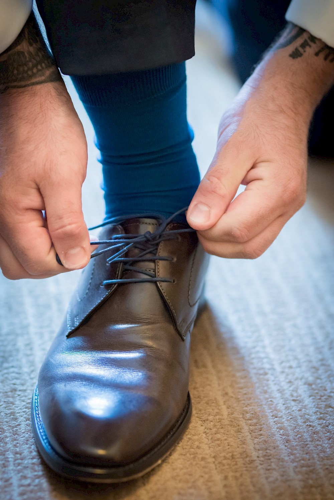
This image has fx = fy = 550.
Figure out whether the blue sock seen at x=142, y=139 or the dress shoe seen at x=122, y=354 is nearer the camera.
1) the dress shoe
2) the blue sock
1)

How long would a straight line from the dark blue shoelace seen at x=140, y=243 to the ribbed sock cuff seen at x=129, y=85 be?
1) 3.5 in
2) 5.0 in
2)

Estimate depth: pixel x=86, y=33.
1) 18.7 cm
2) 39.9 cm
2)

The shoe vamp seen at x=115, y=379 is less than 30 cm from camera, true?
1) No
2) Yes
1)

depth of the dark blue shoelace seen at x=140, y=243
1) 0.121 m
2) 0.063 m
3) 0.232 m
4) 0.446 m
4)

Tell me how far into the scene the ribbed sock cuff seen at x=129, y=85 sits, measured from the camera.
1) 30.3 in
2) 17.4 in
2)

